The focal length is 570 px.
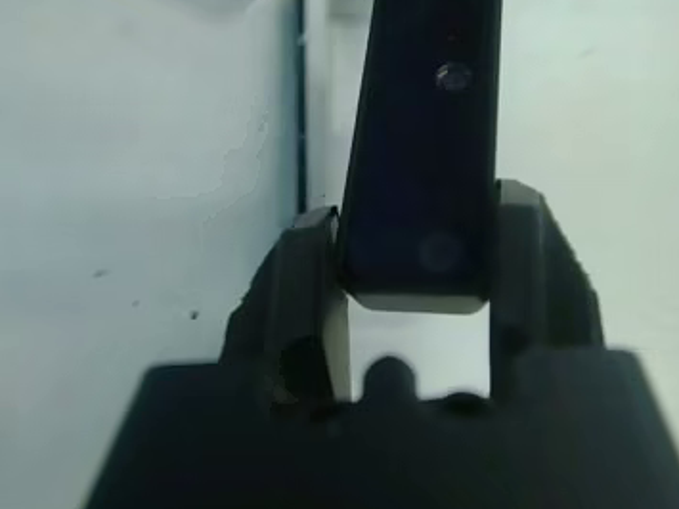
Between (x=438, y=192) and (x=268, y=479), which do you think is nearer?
(x=268, y=479)

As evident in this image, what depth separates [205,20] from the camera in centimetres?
19.3

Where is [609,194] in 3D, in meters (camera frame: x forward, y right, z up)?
(0.193, 0.097, 0.021)

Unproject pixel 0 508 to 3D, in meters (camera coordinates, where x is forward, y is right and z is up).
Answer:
(0.180, -0.098, -0.074)

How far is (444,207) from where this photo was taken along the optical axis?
100 millimetres

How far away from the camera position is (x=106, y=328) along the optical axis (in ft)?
0.605

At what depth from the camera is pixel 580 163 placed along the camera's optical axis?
194mm

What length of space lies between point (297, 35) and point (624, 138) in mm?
123

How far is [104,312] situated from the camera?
185 mm

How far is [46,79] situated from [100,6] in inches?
1.16

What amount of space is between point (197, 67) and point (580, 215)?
0.140m

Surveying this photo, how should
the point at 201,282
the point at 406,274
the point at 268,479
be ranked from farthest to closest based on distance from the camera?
the point at 201,282 > the point at 406,274 > the point at 268,479

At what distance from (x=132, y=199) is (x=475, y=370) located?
123 mm

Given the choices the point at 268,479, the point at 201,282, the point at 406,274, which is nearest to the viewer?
the point at 268,479

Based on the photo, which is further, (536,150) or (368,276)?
(536,150)

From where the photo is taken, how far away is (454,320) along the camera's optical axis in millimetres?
189

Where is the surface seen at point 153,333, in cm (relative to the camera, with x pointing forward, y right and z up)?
(18.5, -5.7, -2.4)

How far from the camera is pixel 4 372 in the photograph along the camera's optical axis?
0.600ft

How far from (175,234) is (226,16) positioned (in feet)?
0.247

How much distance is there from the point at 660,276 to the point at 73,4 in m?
0.219

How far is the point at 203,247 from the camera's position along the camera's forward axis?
18.7 cm

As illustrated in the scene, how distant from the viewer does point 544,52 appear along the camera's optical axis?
19.7 centimetres

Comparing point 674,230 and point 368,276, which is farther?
point 674,230
